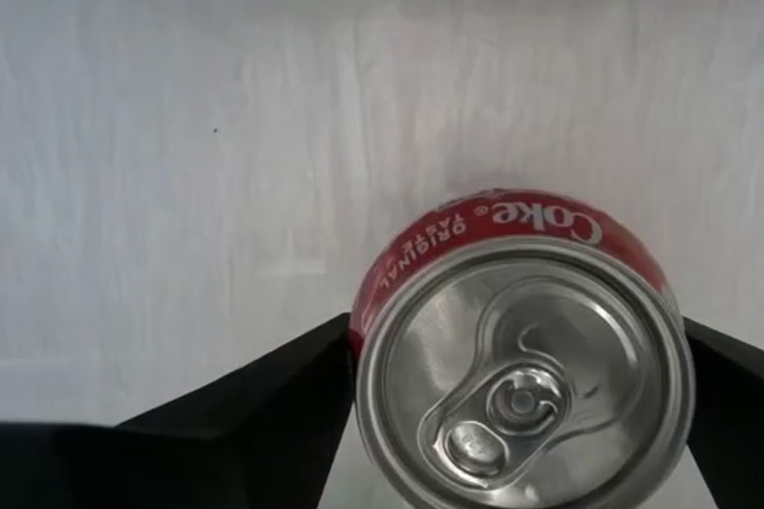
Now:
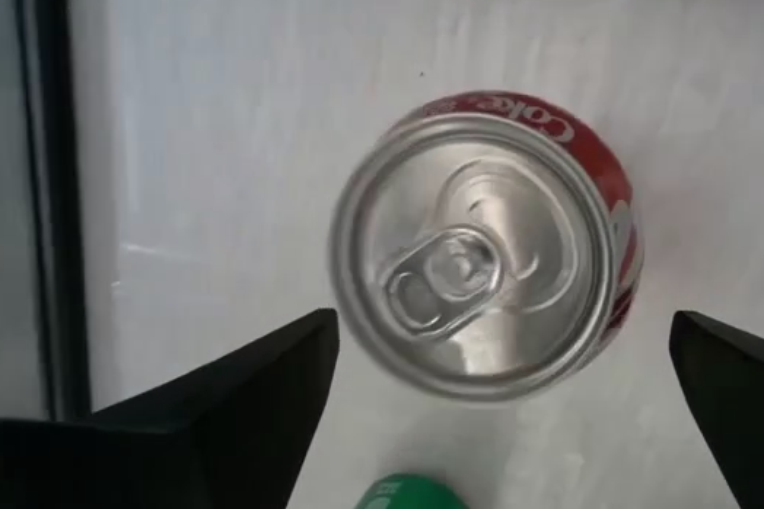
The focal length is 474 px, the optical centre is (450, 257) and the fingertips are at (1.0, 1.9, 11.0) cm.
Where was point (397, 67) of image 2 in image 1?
[187, 126]
